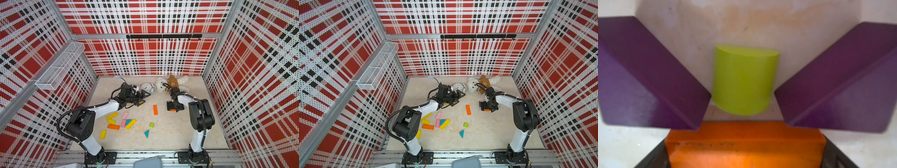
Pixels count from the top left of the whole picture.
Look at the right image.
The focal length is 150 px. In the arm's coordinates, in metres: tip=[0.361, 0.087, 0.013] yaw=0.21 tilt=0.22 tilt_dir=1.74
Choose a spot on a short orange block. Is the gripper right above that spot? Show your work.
Short orange block: pixel (743, 150)
Spot straight below the gripper: (738, 146)
Error right in the picture ≈ 0.002 m
Error up in the picture ≈ 0.009 m (as if seen from straight overhead; perspective puts the point's pixel below the landing spot)
Picture right, in the arm's axes = (cos(yaw), sin(yaw)) = (cos(0.21), sin(0.21)) = (0.978, 0.208)
Picture up, in the arm's axes = (-sin(yaw), cos(yaw)) = (-0.208, 0.978)
Move = error right × picture right + error up × picture up = 0.002 × (0.978, 0.208) + 0.009 × (-0.208, 0.978) = (0.000, 0.009) m
Goal = tip + move = (0.361, 0.087) + (0.000, 0.009) = (0.361, 0.096) m
Length of the move = √(0.000² + 0.009²) = 0.009 m
Lined up (within 0.02 m)? 0.009 < 0.02, so yes
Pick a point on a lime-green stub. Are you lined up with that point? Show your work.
Lime-green stub: pixel (743, 80)
Spot straight below the gripper: (738, 146)
Error right in the picture ≈ 0.002 m
Error up in the picture ≈ 0.048 m
Picture right, in the arm's axes = (cos(yaw), sin(yaw)) = (cos(0.21), sin(0.21)) = (0.978, 0.208)
Picture up, in the arm's axes = (-sin(yaw), cos(yaw)) = (-0.208, 0.978)
Move = error right × picture right + error up × picture up = 0.002 × (0.978, 0.208) + 0.048 × (-0.208, 0.978) = (-0.008, 0.047) m
Goal = tip + move = (0.361, 0.087) + (-0.008, 0.047) = (0.353, 0.134) m
Length of the move = √((-0.008)² + 0.047²) = 0.048 m
Lined up (within 0.02 m)? 0.048 ≥ 0.02, so no
